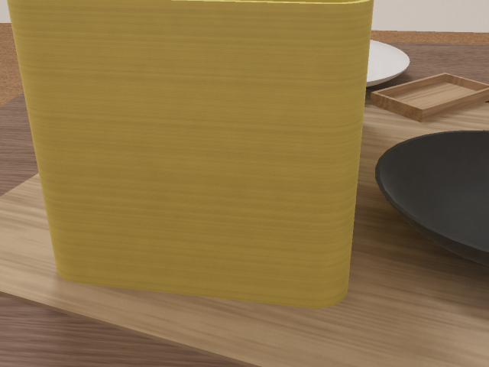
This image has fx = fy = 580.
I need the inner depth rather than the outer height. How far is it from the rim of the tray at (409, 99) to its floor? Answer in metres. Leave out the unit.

0.009

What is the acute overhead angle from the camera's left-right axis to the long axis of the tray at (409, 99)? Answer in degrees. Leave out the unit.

36

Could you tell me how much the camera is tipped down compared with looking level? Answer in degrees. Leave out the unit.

27

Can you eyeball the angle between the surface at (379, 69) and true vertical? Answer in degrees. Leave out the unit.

74

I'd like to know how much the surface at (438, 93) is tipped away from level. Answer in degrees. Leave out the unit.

0

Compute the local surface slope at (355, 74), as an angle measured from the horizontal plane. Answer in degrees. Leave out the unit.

90

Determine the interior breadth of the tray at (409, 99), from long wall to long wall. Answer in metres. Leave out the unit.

0.056

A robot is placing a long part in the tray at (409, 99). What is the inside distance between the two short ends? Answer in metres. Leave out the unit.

0.107

